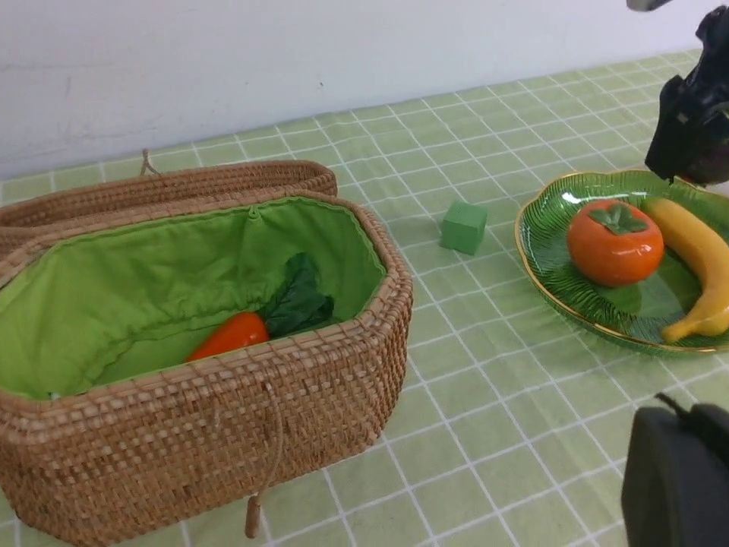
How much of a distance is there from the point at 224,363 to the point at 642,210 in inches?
17.18

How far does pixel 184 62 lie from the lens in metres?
0.731

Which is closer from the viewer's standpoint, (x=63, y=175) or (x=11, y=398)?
(x=11, y=398)

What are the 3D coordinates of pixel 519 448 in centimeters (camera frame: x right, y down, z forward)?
(11.2, 12.7, 48.8)

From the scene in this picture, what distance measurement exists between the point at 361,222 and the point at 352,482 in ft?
0.583

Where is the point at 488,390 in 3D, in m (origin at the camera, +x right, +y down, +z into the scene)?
(0.096, 0.091, 0.525)

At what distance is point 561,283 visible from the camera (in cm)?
59.2

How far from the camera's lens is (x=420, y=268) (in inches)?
24.53

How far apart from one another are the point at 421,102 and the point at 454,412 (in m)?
0.477

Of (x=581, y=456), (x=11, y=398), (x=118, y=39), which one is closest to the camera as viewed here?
(x=11, y=398)

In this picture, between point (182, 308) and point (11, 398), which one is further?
point (182, 308)

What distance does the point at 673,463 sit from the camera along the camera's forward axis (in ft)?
0.304

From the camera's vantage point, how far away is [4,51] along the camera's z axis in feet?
2.170

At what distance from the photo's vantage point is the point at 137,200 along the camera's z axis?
0.612 meters

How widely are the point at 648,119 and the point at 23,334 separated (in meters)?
0.728

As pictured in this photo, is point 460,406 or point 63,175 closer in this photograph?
point 460,406

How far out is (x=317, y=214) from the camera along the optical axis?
49.5 cm

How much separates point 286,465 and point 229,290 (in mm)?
147

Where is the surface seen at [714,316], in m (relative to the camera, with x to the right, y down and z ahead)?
(0.275, 0.034, 0.525)

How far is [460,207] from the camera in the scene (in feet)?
2.085

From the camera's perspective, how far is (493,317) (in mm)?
579

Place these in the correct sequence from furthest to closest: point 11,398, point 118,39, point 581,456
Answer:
point 118,39
point 581,456
point 11,398

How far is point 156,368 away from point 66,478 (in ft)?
0.454
